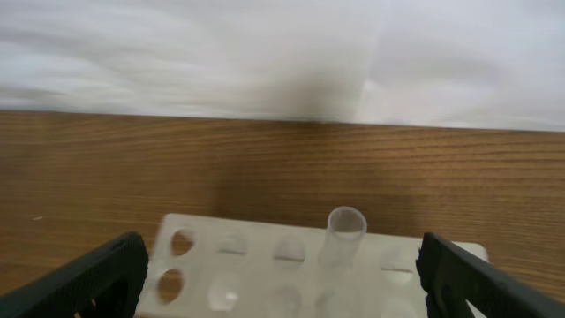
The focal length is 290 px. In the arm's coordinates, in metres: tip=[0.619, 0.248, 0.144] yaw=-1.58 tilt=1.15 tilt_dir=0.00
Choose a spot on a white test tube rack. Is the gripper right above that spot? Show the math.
White test tube rack: at (264, 264)
Going straight down, the gripper lands at: (293, 278)
Gap right in the picture ≈ -0.015 m
Gap up in the picture ≈ 0.006 m
Picture right, in the arm's axes = (cos(yaw), sin(yaw)) = (cos(-1.58), sin(-1.58)) = (-0.009, -1.000)
Picture up, in the arm's axes = (-sin(yaw), cos(yaw)) = (1.000, -0.009)
Move = gap right × picture right + gap up × picture up = -0.015 × (-0.009, -1.000) + 0.006 × (1.000, -0.009) = (0.006, 0.015) m
Goal = tip + move = (0.619, 0.248) + (0.006, 0.015) = (0.625, 0.263) m
Distance to move = √(0.006² + 0.015²) = 0.016 m
Lined up (within 0.02 m)? 0.016 < 0.02, so yes
